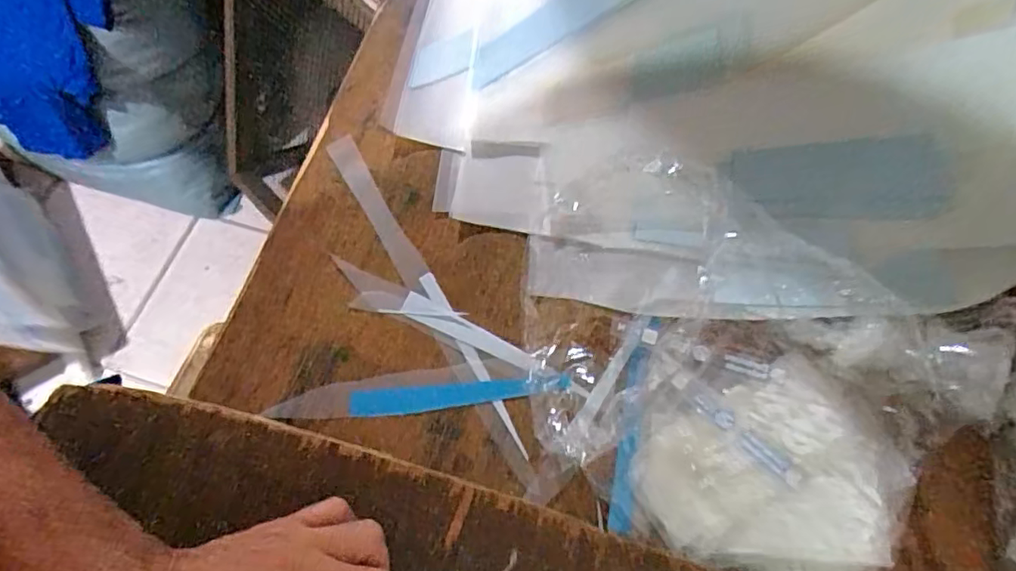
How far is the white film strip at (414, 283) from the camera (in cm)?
45.5
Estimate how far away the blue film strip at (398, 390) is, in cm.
42.7
